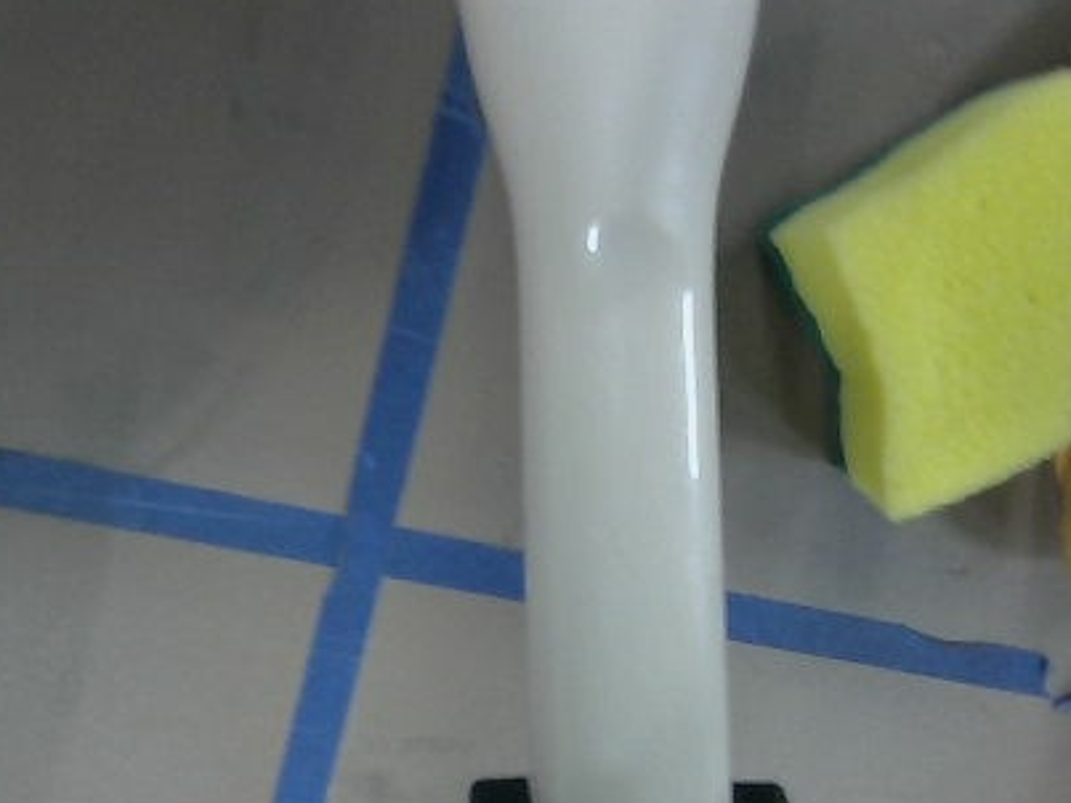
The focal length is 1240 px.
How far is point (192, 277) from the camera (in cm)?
20.7
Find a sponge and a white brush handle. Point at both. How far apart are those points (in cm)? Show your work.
Sponge: pixel (947, 277), depth ≈ 20.6 cm
White brush handle: pixel (609, 33), depth ≈ 13.0 cm
Difference in the image plane ≈ 6.1 cm
Depth difference = 20.6 - 13.0 = 7.6 cm
Straight-line distance = √(difference in the image plane² + depth difference²) = √(6.1² + 7.6²) = 9.7 cm
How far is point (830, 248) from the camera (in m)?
0.204
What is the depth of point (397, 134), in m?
0.208
